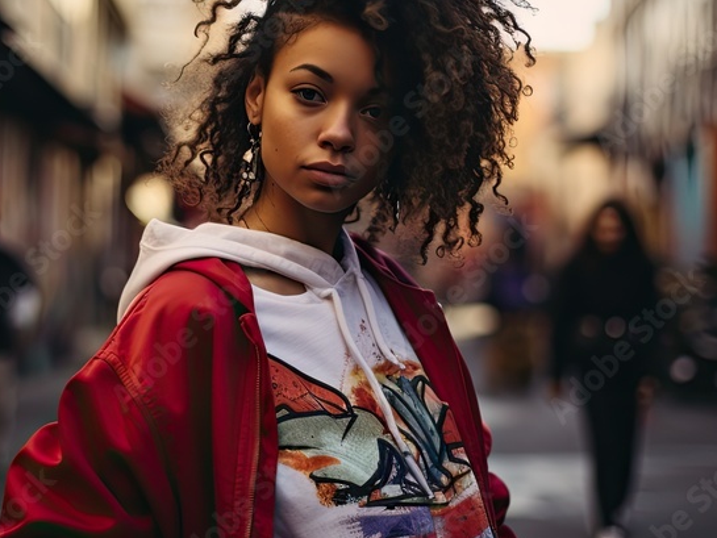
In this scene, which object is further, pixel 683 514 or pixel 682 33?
pixel 682 33

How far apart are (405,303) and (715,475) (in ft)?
24.5

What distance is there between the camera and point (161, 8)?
48.9 meters

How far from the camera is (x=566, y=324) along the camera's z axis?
665cm

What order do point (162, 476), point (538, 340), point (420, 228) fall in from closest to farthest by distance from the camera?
point (162, 476) → point (420, 228) → point (538, 340)

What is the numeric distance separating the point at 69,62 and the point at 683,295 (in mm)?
10943

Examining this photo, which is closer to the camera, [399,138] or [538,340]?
[399,138]

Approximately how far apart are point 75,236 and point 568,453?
581 inches

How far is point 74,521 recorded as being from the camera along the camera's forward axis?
4.56 feet

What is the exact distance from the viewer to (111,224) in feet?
90.4

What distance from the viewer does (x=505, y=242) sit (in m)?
17.2

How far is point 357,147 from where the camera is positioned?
1.67 m

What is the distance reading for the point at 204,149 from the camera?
1978mm

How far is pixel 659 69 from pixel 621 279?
1731cm

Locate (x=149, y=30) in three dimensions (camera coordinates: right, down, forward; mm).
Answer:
(-8984, -10225, 48691)

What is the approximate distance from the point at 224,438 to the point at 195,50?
82 cm

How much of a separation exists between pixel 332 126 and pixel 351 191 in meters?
0.11

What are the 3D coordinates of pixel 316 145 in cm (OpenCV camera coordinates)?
(-6, -18, 165)

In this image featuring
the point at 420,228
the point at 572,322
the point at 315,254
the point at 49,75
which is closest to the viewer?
the point at 315,254

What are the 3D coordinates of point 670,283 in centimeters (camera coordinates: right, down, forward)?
(420, 19, 1561)

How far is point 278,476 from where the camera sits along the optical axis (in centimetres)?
152

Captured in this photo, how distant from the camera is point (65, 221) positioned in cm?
2180

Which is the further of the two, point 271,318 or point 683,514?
point 683,514
